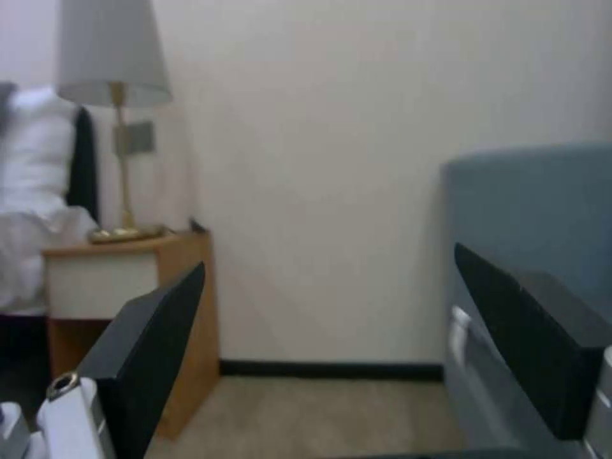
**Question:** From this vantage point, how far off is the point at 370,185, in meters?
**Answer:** ~1.084 meters

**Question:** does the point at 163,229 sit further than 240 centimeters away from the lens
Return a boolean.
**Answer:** false

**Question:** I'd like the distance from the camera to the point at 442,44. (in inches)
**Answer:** ~39.8 inches

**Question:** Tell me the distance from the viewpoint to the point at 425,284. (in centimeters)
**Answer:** ~108.0 centimeters

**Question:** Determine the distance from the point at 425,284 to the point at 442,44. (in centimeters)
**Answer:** ~59.6 centimeters

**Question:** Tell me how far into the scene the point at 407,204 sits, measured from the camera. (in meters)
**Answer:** ~1.069 meters

